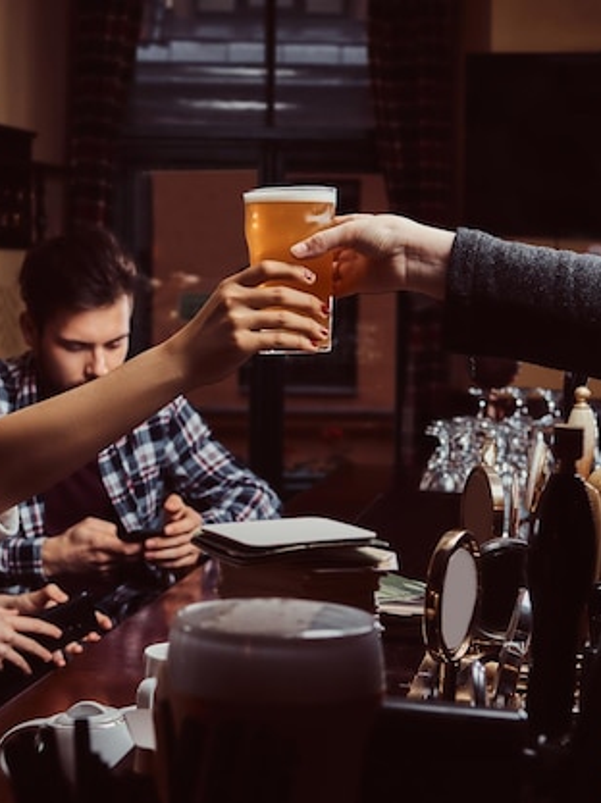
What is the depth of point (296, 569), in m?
1.926
